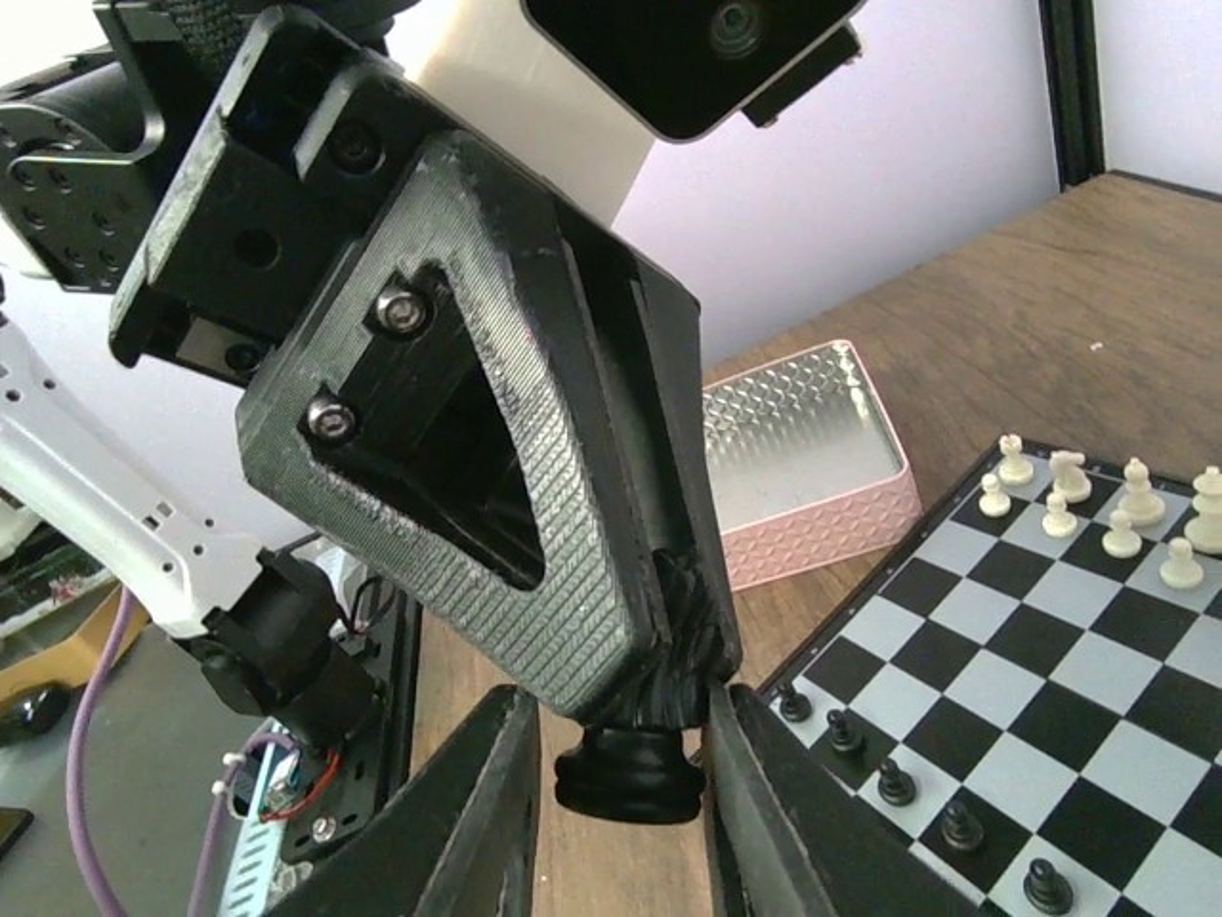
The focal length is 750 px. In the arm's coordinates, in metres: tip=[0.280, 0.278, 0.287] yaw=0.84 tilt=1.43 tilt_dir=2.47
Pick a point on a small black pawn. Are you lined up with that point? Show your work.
Small black pawn: at (1045, 887)
Where the gripper would land, going straight down: (619, 727)
Offset right in the picture: about 0.066 m
Offset up in the picture: about 0.078 m (measured in the arm's xy plane; from this camera angle, the point appears below the landing spot)
Picture right, in the arm's axes = (cos(yaw), sin(yaw)) = (cos(0.84), sin(0.84)) = (0.667, 0.745)
Picture up, in the arm's axes = (-sin(yaw), cos(yaw)) = (-0.745, 0.667)
Move = offset right * picture right + offset up * picture up = 0.066 * (0.667, 0.745) + 0.078 * (-0.745, 0.667) = (-0.014, 0.101) m
Target = tip + move = (0.280, 0.278) + (-0.014, 0.101) = (0.266, 0.379) m
Length of the move = sqrt((-0.014)^2 + 0.101^2) = 0.102 m
Lined up (within 0.02 m)? 0.102 >= 0.02, so no
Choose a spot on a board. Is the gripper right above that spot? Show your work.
Board: at (1028, 669)
Where the gripper would land, going straight down: (619, 727)
Offset right in the picture: about 0.101 m
Offset up in the picture: about 0.171 m
Picture right, in the arm's axes = (cos(yaw), sin(yaw)) = (cos(0.84), sin(0.84)) = (0.667, 0.745)
Picture up, in the arm's axes = (-sin(yaw), cos(yaw)) = (-0.745, 0.667)
Move = offset right * picture right + offset up * picture up = 0.101 * (0.667, 0.745) + 0.171 * (-0.745, 0.667) = (-0.060, 0.189) m
Target = tip + move = (0.280, 0.278) + (-0.060, 0.189) = (0.220, 0.467) m
Length of the move = sqrt((-0.060)^2 + 0.189^2) = 0.198 m
Lined up (within 0.02 m)? 0.198 >= 0.02, so no
